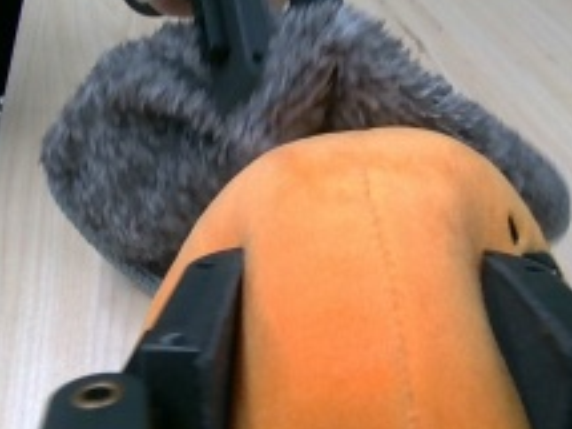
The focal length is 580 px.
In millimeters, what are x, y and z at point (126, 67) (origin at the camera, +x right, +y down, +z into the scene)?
(-43, -39, 161)

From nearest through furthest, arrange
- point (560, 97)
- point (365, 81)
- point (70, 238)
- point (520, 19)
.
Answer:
point (365, 81), point (70, 238), point (560, 97), point (520, 19)

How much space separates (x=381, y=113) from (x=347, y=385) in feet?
0.256

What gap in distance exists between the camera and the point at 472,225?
9.9cm

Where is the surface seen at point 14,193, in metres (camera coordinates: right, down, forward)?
(-0.129, -0.010, 0.282)

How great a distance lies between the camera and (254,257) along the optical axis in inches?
3.64

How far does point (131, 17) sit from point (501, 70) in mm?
258

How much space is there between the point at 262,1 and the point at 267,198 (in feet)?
0.236

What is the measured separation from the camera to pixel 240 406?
0.078 metres

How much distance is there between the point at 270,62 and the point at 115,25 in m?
0.314

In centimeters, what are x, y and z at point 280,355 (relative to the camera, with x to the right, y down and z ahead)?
(-0.1, 1.9, 7.8)

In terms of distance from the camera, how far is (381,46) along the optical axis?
132 millimetres

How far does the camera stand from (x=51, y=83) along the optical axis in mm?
356

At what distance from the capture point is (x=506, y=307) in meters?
0.084

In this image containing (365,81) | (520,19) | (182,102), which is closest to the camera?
(365,81)

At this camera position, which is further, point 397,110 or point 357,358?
point 397,110

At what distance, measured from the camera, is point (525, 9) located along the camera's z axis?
44.3cm

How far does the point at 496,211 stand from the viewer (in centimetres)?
11.1

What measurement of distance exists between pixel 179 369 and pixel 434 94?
0.317 ft

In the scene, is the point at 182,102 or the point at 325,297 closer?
the point at 325,297

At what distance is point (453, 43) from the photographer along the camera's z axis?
400 millimetres
